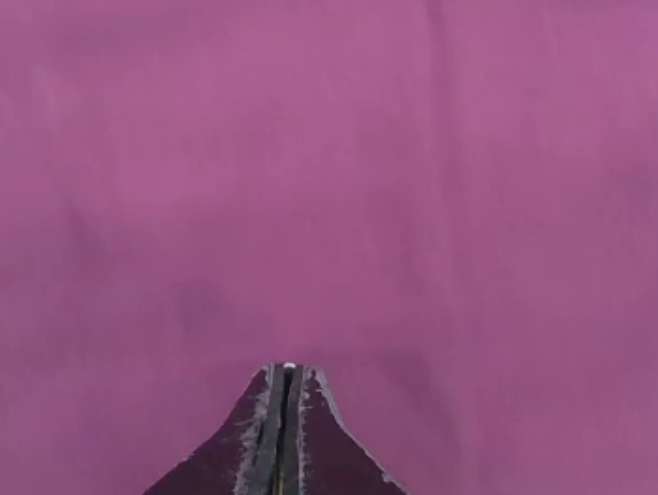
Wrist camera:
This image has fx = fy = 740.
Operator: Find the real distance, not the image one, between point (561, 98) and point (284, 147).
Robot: 6.4 cm.
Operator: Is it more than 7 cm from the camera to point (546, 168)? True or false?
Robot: True.
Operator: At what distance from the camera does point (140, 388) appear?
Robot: 16.2 cm.
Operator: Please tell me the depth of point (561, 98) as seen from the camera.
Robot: 16.7 cm.
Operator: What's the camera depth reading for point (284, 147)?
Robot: 16.1 cm.
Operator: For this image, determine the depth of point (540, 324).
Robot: 17.0 cm.
